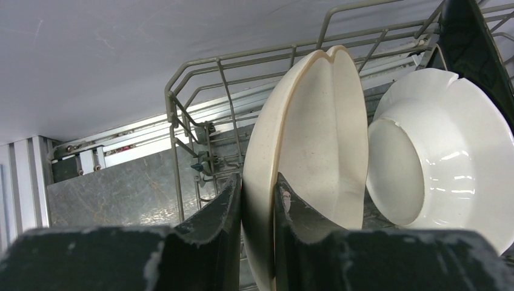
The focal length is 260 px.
[request] What's the depth of the white plate at pixel [443, 152] in this frame?
Options: 22 cm | 11 cm | 6 cm
[reply] 22 cm
[request] Point [344, 54] — depth?
Options: 22 cm | 31 cm
[reply] 22 cm
[request] If I'm looking through this camera, how far away is point [133, 46]?
Options: 64 cm | 30 cm
[reply] 30 cm
[request] When you look at this picture and think about how far things are from the camera, which would you say is nearer, point [57, 199] or point [478, 178]?
Options: point [57, 199] | point [478, 178]
[reply] point [478, 178]
[request] Is the cream divided plate at pixel [315, 140] at less than 13 cm from the camera?
Options: Yes | No
[reply] No
